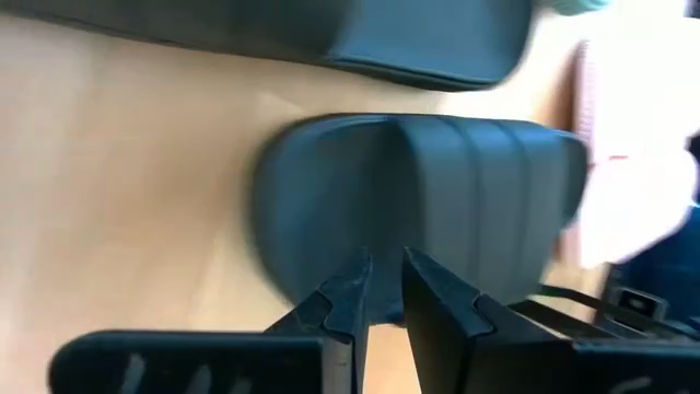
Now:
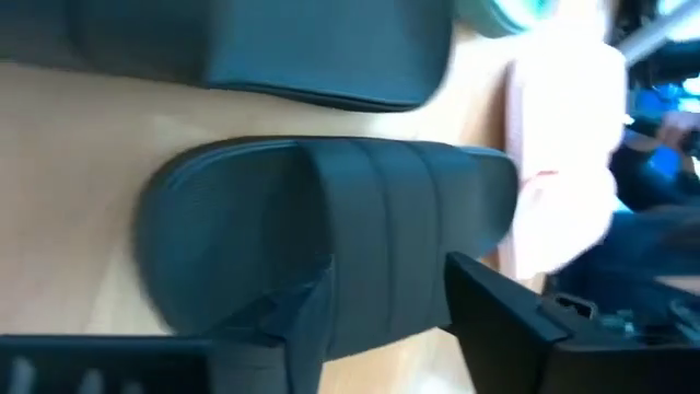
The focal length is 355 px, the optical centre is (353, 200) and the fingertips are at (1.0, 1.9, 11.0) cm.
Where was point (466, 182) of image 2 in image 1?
[550, 161]
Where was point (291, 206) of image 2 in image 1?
[381, 178]
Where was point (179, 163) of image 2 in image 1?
[282, 136]
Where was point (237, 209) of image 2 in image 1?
[333, 180]
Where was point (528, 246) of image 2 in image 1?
[595, 233]
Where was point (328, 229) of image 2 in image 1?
[418, 200]
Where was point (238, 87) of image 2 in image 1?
[343, 64]
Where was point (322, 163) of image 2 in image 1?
[415, 137]
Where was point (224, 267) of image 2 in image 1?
[320, 236]
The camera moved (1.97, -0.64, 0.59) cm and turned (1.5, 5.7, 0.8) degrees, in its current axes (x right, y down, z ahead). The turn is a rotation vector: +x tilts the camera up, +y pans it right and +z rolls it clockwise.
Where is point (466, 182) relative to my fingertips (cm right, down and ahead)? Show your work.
Match in image 1: (550, 161)
Lens distortion: small
Without the rotation = (550, 161) rotated by (-1.5, -5.7, -0.8) degrees = (505, 170)
Disparity in x = 505 - 466 = 39 px
Pixels from centre = 505 - 353 = 152 px
Depth = (focal length * move right - pixels from centre * move ahead) / disparity = (355 * 1.97 - 152 * 0.59) / 39 = (699.35 - 89.68) / 39 = 609.67 / 39 = 15.6 cm
Right of the camera = (x - centre x) * depth / focal length = (466 - 353) * 15.6 / 355 = 5.0 cm
Down from the camera = (y - centre y) * depth / focal length = (182 - 200) * 15.6 / 355 = -0.8 cm
From the fingertips = (right, down, depth) - fingertips = (5.0, -0.8, 15.6) - (1.0, 1.9, 11.0) = (4.0, -2.7, 4.6) cm
If I closed now, would that point be between the fingertips? no
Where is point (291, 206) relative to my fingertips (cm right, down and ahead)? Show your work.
Match in image 1: (381, 178)
Lens distortion: small
Without the rotation = (381, 178) rotated by (-1.5, -5.7, -0.8) degrees = (345, 187)
Disparity in x = 345 - 291 = 54 px
Pixels from centre = 345 - 353 = -8 px
Depth = (focal length * move right - pixels from centre * move ahead) / disparity = (355 * 1.97 - (-8) * 0.59) / 54 = (699.35 - (-4.72)) / 54 = 704.07 / 54 = 13.0 cm
Right of the camera = (x - centre x) * depth / focal length = (291 - 353) * 13.0 / 355 = -2.3 cm
Down from the camera = (y - centre y) * depth / focal length = (206 - 200) * 13.0 / 355 = 0.2 cm
From the fingertips = (right, down, depth) - fingertips = (-2.3, 0.2, 13.0) - (1.0, 1.9, 11.0) = (-3.3, -1.7, 2.0) cm
If I closed now, would that point be between the fingertips? no
